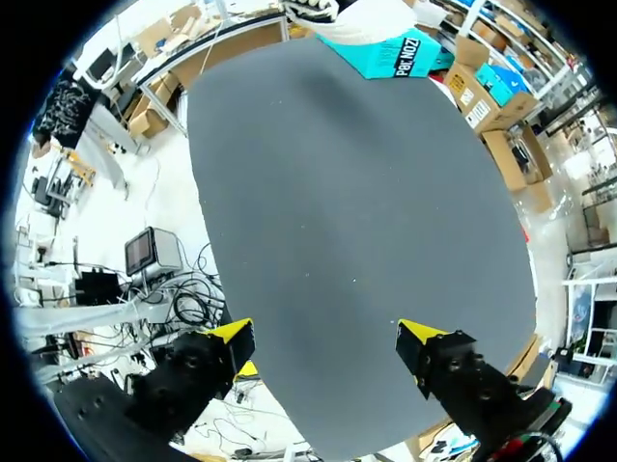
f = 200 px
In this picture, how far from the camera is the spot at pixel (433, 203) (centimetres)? 32.8 centimetres
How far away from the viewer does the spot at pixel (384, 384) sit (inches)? 10.5 inches
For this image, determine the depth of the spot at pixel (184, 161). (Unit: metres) 1.196 metres
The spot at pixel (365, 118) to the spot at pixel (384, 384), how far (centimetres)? 52.8 centimetres
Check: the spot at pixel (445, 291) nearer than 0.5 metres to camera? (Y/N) Y
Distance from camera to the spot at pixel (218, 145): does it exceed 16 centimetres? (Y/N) Y
